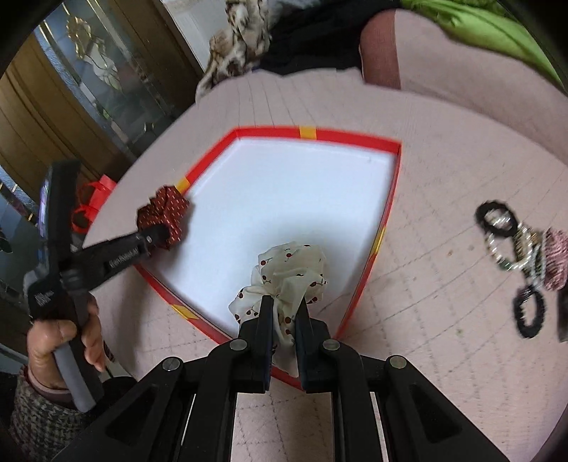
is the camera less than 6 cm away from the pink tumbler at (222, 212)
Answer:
I can't answer that: there isn't a pink tumbler in the photo.
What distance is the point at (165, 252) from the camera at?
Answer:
The depth is 25.0 cm.
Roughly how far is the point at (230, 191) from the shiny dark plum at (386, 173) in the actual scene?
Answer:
I'd need a view that shows the shiny dark plum, and this one doesn't.
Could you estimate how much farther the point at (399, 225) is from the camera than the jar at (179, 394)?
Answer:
I don't see any jar in this image.
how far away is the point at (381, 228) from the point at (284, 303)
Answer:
Approximately 10.9 cm.
